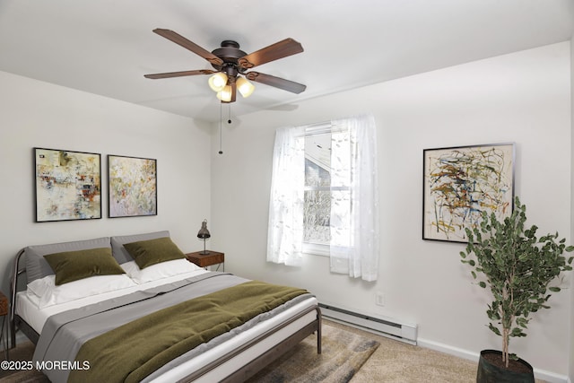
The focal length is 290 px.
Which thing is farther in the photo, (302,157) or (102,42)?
(302,157)

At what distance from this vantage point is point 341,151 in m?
3.33

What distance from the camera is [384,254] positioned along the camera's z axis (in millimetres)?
3068

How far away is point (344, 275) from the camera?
3336 millimetres

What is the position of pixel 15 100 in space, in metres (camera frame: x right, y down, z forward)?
(-2.67, -0.89, 2.90)

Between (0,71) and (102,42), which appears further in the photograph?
(0,71)

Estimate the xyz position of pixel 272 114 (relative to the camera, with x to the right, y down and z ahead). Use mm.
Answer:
(-203, -1056, 4027)

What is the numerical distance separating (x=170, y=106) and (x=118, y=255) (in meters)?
1.98

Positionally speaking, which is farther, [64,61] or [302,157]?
[302,157]

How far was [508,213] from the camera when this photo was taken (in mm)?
2443

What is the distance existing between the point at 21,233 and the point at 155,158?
166cm

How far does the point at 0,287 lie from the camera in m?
2.84

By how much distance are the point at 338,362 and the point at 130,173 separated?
3.23m

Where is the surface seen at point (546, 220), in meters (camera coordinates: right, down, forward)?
(2.05, 0.23, 2.33)

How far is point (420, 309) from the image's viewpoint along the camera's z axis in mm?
2861

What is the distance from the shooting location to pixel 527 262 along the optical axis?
2000mm

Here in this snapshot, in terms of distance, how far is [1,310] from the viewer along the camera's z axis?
2.33m

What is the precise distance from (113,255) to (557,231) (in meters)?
4.28

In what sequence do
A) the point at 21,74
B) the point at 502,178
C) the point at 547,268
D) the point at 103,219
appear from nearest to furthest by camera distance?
the point at 547,268
the point at 502,178
the point at 21,74
the point at 103,219

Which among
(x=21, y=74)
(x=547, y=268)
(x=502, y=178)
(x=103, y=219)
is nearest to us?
(x=547, y=268)

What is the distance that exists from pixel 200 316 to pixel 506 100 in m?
3.02

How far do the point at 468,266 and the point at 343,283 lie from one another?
4.16 feet

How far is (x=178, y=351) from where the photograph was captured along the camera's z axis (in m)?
1.74
